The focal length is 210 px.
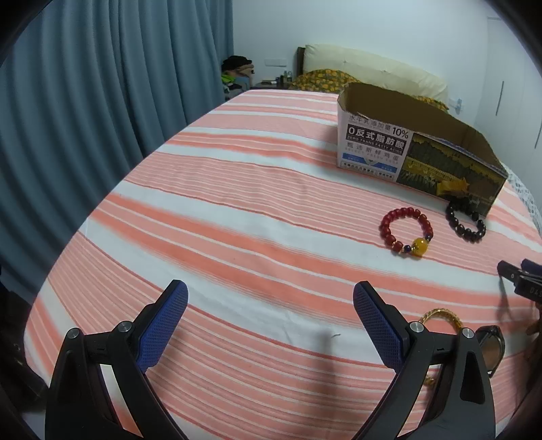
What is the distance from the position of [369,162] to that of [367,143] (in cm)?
2.8

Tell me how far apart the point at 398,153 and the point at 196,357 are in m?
0.294

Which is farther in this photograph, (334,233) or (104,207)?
(104,207)

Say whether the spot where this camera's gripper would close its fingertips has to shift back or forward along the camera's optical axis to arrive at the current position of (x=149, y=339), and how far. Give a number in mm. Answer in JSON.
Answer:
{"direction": "back", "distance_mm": 65}

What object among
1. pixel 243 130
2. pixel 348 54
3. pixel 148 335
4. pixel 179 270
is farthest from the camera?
pixel 348 54

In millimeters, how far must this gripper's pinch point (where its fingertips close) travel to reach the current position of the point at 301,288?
37

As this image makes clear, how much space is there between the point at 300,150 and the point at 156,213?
0.707 ft

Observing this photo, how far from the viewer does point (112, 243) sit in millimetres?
184

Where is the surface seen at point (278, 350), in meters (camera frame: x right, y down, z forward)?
(0.006, 0.085, 0.122)

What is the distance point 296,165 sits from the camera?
0.878 feet

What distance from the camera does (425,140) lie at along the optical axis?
0.184 metres

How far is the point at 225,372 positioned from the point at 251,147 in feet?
0.952

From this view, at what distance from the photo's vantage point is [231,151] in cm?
29.9

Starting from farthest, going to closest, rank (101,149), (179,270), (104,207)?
(101,149) > (104,207) > (179,270)

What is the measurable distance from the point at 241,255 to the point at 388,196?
18.7cm

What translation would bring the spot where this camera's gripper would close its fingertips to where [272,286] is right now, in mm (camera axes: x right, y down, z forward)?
(3, 13, 25)

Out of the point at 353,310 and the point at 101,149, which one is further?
the point at 101,149

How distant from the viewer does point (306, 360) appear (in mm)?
117

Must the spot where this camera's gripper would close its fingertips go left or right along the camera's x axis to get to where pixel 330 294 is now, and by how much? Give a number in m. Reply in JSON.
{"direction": "right", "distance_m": 0.047}

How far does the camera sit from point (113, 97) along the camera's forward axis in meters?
0.770

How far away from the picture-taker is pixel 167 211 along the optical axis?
215mm

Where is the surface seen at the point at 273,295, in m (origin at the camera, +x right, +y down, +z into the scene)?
(0.003, 0.054, 0.150)

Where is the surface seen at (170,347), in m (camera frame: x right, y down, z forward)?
(-0.072, 0.090, 0.121)

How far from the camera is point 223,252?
17.8cm

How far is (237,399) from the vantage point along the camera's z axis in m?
0.098

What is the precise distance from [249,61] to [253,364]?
271.0 centimetres

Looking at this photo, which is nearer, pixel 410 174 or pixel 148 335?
pixel 148 335
